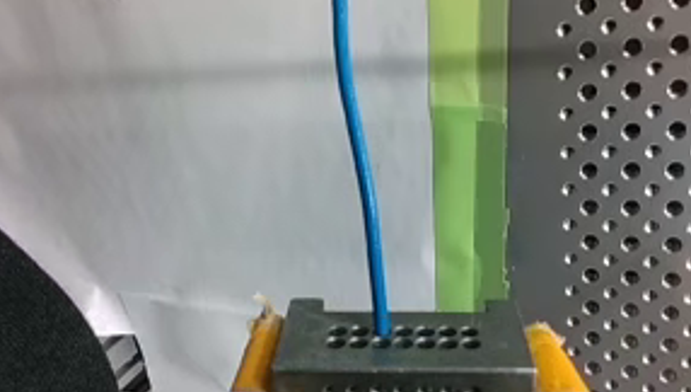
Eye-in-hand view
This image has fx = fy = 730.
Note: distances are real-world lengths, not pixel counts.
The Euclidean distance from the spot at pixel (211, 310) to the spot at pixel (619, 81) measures 13.0 in.
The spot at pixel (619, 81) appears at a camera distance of 13.4 in.
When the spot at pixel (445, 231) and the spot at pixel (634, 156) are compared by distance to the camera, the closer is the spot at pixel (634, 156).
